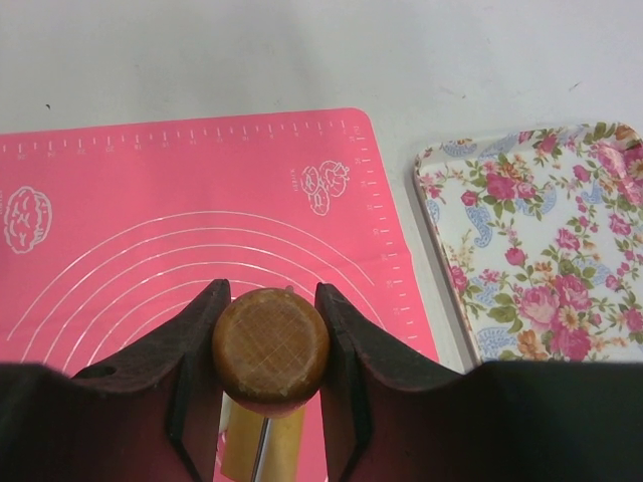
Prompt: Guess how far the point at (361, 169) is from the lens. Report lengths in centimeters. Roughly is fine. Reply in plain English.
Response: The point at (361, 169) sits 34cm from the camera.

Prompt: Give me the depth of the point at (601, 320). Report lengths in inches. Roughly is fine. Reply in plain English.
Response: In this image, the depth of the point at (601, 320) is roughly 13in.

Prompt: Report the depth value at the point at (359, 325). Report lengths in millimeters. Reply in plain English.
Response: The point at (359, 325) lies at roughly 104mm from the camera.

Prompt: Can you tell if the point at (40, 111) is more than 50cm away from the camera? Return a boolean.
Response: False

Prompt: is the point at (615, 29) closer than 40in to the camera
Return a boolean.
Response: True

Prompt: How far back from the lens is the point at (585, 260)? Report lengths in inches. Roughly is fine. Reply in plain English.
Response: Along the camera's viewing axis, the point at (585, 260) is 14in out.

